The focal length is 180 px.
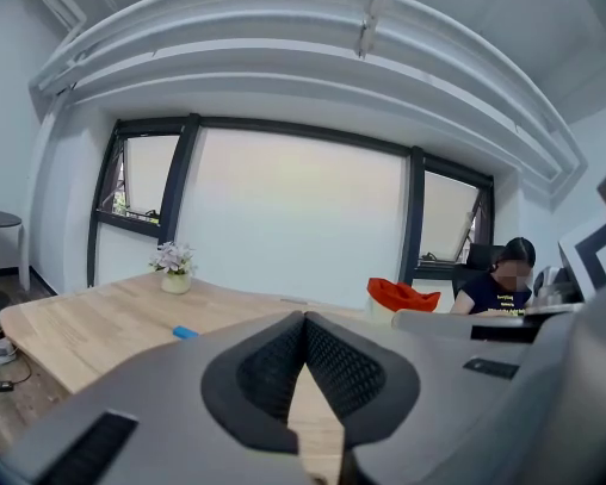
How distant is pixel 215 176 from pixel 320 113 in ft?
2.638

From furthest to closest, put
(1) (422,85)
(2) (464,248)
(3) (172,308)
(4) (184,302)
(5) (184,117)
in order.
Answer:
1. (2) (464,248)
2. (5) (184,117)
3. (1) (422,85)
4. (4) (184,302)
5. (3) (172,308)

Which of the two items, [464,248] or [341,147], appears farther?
[464,248]

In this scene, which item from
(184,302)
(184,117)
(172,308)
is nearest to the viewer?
(172,308)

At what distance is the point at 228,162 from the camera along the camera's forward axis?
109.6cm

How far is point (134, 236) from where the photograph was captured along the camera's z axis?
41.91 inches

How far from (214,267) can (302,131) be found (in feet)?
3.560

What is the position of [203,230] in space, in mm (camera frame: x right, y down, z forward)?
(-667, -68, 1111)

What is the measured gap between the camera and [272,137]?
1097 millimetres

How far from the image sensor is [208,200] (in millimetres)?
1104

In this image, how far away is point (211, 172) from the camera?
1094mm

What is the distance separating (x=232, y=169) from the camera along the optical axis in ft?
3.608

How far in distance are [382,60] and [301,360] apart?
1.203m

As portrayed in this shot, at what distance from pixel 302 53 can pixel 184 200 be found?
1.192 m

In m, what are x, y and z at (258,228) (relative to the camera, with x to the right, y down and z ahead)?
(-0.287, -0.089, 1.127)

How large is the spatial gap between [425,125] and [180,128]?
1.657 m

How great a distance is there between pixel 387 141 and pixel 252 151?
3.132 ft

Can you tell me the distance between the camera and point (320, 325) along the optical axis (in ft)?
0.311

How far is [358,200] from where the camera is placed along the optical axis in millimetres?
1150

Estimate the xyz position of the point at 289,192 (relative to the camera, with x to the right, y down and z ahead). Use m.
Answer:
(-0.089, -0.323, 1.125)

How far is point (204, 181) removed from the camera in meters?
1.096

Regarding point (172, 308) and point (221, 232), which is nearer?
point (172, 308)

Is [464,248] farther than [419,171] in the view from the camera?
Yes
